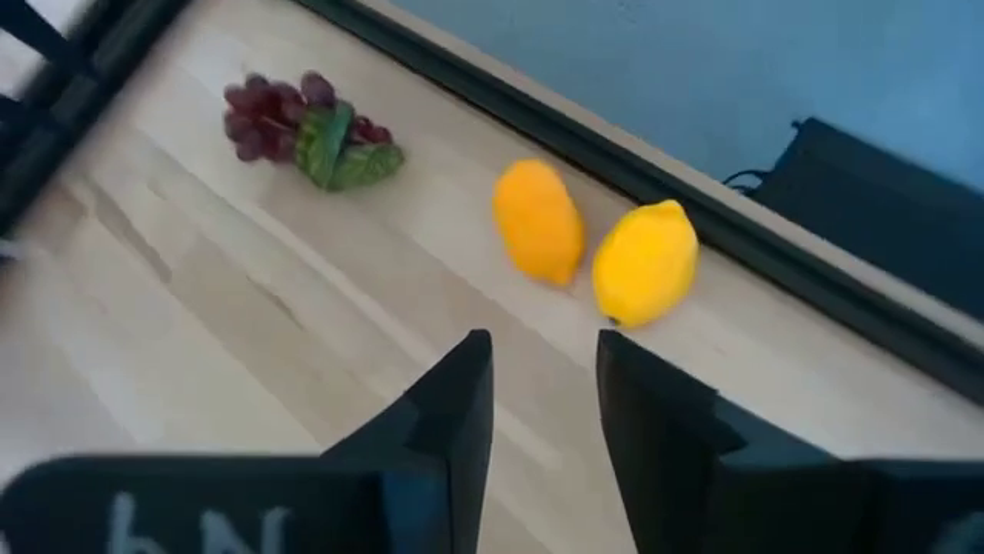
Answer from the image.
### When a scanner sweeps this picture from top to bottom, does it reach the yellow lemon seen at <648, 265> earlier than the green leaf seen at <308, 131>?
no

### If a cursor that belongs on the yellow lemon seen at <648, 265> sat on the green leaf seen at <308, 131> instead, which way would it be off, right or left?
left

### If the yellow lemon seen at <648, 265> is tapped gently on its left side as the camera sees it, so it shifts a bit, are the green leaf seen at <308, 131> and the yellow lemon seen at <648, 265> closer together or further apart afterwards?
further apart

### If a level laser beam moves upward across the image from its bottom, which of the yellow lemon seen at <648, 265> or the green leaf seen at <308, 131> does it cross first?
the yellow lemon

